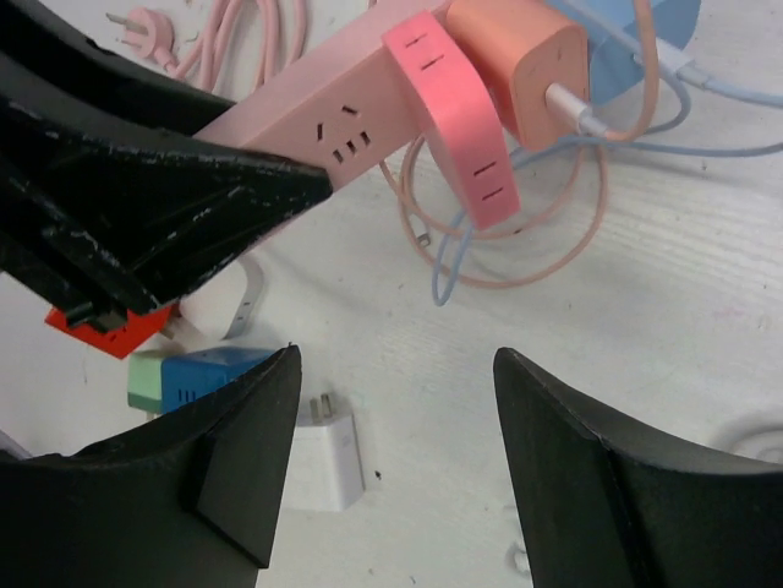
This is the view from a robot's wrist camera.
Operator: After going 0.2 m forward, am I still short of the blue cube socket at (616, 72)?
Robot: No
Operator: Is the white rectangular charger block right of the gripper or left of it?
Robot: Left, no doubt.
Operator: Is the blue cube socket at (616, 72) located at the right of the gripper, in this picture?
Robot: Yes
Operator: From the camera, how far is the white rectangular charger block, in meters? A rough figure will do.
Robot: Roughly 0.30 m from the viewpoint.
